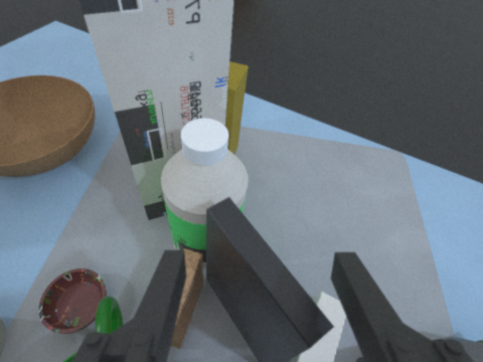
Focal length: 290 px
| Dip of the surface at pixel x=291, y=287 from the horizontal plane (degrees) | 0° |
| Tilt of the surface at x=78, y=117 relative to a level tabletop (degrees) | 46° |
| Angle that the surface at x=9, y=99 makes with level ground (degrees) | 64° |
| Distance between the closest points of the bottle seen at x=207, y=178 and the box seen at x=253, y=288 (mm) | 5 millimeters |
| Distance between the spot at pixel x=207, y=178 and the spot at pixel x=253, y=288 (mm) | 73 millimeters |
